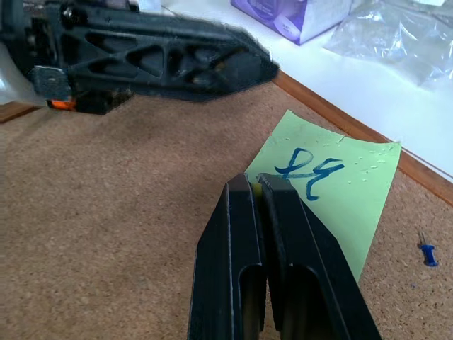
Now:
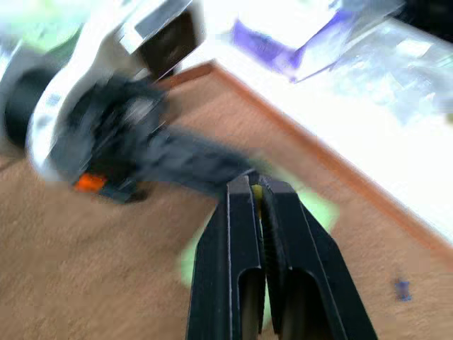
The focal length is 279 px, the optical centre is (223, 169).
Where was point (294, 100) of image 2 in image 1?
[298, 62]
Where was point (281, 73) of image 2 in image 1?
[281, 36]
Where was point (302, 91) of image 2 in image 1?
[306, 52]
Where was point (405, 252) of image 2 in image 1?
[428, 214]
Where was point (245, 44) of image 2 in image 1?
[242, 8]
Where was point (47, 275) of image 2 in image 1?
[33, 254]
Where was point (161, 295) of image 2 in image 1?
[155, 269]
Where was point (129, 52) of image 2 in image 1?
out of view
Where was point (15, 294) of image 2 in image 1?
out of view
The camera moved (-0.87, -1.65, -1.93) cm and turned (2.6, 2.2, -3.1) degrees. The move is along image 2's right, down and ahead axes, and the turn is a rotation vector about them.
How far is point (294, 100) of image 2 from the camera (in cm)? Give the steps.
Match in image 1: (298, 62)
Lens distortion: small
With the camera's turn undone = (298, 62) rotated by (-2.6, -2.2, 3.1) degrees = (291, 81)
Disparity in y = 81 - 100 = -19 px
Pixels from centre = 81 - 169 = -88 px
Depth = (focal length · move down - pixels from centre · move ahead) / disparity = (279 · (-1.65) - (-88) · (-1.93)) / (-19) = (-460.35 - 169.84) / (-19) = -630.19 / (-19) = 33.2 cm
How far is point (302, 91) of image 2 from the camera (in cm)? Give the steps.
Match in image 1: (306, 52)
Lens distortion: small
With the camera's turn undone = (306, 52) rotated by (-2.6, -2.2, 3.1) degrees = (299, 72)
Disparity in y = 72 - 91 = -19 px
Pixels from centre = 72 - 169 = -97 px
Depth = (focal length · move down - pixels from centre · move ahead) / disparity = (279 · (-1.65) - (-97) · (-1.93)) / (-19) = (-460.35 - 187.21) / (-19) = -647.56 / (-19) = 34.1 cm
